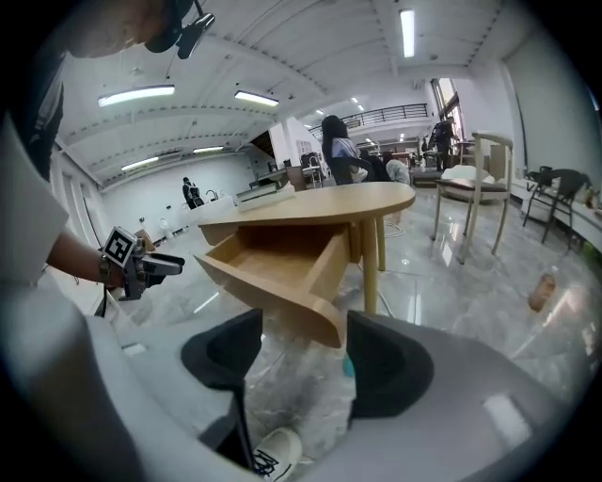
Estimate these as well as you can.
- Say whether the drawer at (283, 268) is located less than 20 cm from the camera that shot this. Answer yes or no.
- no
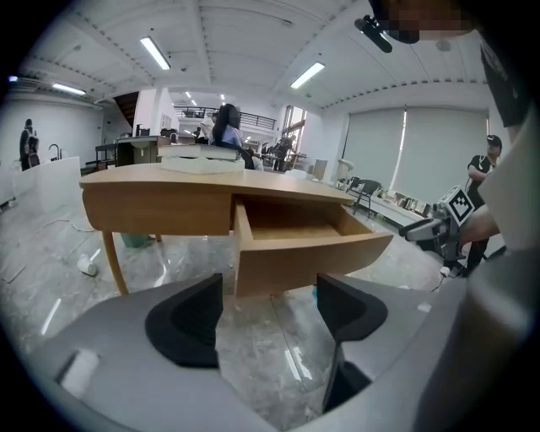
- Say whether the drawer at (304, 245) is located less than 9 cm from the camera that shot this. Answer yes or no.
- no
